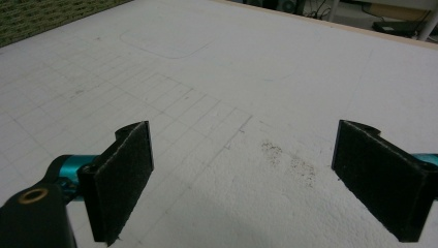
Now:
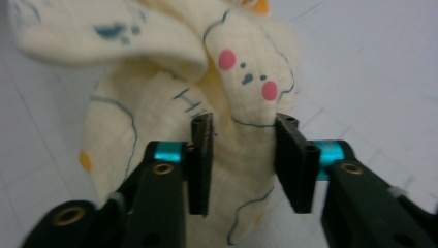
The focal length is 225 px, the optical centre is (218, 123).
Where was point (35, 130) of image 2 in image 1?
[27, 134]
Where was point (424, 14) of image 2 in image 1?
[269, 40]
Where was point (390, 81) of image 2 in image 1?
[246, 75]
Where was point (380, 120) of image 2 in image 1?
[238, 94]
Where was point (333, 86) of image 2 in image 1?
[212, 83]
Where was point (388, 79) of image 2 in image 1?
[245, 74]
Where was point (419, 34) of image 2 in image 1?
[265, 50]
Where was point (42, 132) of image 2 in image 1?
[32, 135]
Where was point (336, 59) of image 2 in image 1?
[215, 69]
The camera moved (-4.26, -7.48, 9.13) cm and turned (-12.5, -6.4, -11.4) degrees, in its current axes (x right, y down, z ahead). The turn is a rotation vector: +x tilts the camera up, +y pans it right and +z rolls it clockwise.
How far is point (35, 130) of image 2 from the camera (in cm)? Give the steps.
In image 1: (27, 134)
Lens distortion: small
Without the rotation = (27, 134) rotated by (12.5, 6.4, 11.4) degrees = (68, 52)
Disparity in y = 52 - 130 = -78 px
Pixels from centre = 52 - 123 = -71 px
Depth = (focal length * move down - pixels from centre * move ahead) / disparity = (225 * (-7.48) - (-71) * 9.13) / (-78) = (-1683 - (-648.23)) / (-78) = -1034.77 / (-78) = 13.3 cm
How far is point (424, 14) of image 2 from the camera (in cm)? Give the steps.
In image 1: (269, 40)
Lens distortion: small
Without the rotation = (269, 40) rotated by (12.5, 6.4, 11.4) degrees = (327, -9)
Disparity in x = 327 - 424 = -97 px
Pixels from centre = 327 - 218 = 109 px
Depth = (focal length * move right - pixels from centre * move ahead) / disparity = (225 * (-4.26) - 109 * 9.13) / (-97) = (-958.5 - 995.17) / (-97) = -1953.67 / (-97) = 20.1 cm
